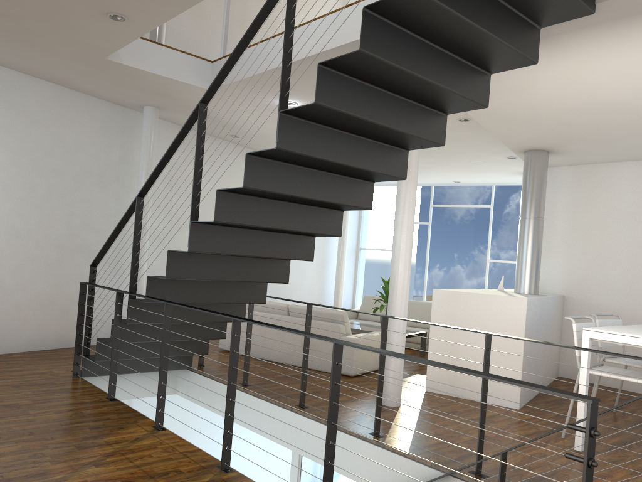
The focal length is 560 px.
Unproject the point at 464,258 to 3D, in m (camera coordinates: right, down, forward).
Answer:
(2.32, 0.05, 8.99)

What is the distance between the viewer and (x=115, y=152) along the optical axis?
557 centimetres

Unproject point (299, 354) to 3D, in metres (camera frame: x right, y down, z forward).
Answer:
(-0.20, 0.93, 5.19)

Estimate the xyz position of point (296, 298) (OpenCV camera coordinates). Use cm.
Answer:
(-37, 65, 846)

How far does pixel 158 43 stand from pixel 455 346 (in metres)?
3.42

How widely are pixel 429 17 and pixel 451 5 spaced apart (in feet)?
0.33

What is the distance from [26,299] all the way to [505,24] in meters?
4.43

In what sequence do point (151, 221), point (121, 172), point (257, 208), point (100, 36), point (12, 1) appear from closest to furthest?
point (257, 208) → point (12, 1) → point (100, 36) → point (121, 172) → point (151, 221)

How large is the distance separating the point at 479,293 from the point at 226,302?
2.01m

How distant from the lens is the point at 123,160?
5.67m

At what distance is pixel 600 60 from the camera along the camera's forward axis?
3006 millimetres

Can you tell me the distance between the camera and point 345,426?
3.42 m

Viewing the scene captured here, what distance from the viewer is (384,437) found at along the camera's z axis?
3.25 m

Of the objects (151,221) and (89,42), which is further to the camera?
(151,221)

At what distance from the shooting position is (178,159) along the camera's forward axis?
6.29 metres

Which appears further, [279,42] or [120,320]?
[279,42]

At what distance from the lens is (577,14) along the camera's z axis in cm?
242

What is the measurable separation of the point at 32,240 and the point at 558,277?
16.9 feet

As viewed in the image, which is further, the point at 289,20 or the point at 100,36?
the point at 100,36

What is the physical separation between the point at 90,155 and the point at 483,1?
4.21 metres

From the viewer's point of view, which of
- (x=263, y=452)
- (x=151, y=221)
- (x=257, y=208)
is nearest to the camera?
(x=257, y=208)

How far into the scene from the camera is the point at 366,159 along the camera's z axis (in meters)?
2.91

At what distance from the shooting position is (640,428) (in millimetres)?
3921
